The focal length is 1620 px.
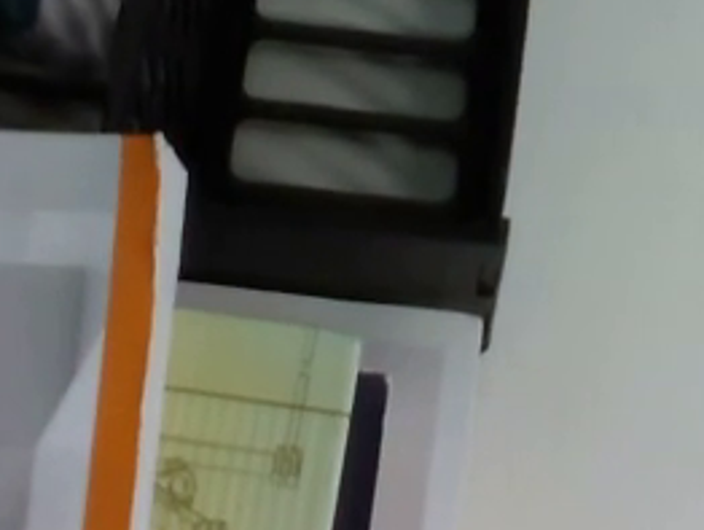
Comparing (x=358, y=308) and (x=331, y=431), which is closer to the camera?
(x=331, y=431)

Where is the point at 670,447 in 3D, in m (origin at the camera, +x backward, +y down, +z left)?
(-0.426, 0.048, -0.084)

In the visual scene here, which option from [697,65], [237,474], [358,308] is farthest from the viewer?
[697,65]

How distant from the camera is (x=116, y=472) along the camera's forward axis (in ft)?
0.958

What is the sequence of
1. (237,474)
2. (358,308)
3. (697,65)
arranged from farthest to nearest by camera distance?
(697,65)
(358,308)
(237,474)

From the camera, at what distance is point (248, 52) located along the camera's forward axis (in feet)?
1.400

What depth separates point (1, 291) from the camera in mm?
301

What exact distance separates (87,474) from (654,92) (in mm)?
225

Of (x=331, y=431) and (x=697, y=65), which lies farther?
(x=697, y=65)

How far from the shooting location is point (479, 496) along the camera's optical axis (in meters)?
0.423

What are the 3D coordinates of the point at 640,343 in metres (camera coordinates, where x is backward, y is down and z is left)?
(-0.434, 0.021, -0.078)

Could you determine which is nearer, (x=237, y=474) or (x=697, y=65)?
(x=237, y=474)

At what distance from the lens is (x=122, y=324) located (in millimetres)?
299

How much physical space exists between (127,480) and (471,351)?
11.3 centimetres

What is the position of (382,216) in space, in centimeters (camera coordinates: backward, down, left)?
(-34.0, -1.0, -0.6)

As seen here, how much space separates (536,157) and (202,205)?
0.142m

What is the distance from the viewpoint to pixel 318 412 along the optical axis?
31.0 centimetres

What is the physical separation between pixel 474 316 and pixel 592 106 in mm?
99

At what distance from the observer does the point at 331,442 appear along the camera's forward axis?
1.014ft

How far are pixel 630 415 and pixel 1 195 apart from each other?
192 millimetres

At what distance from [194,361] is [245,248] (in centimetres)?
3.8

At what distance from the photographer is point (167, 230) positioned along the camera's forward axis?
308mm

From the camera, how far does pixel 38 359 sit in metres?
0.297
